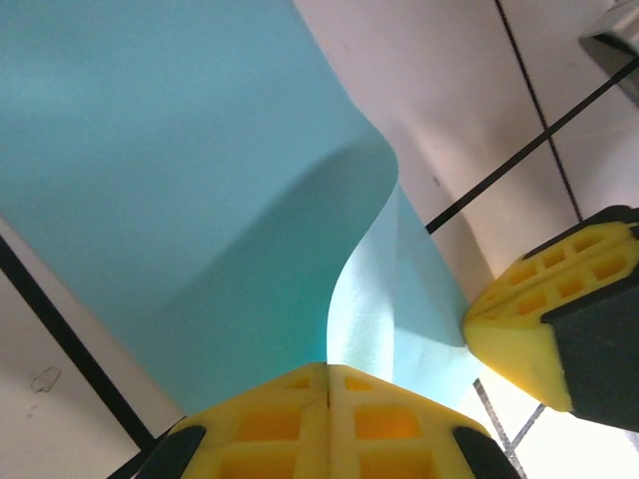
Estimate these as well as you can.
closest between pixel <594, 49> and the paper at <180, 180>	paper at <180, 180>
farther from lens, pixel <26, 366> or pixel <537, 413>	pixel <537, 413>
pixel <596, 74> camera distance (metres)	0.205
pixel <598, 396> depth estimate (metres)	0.117
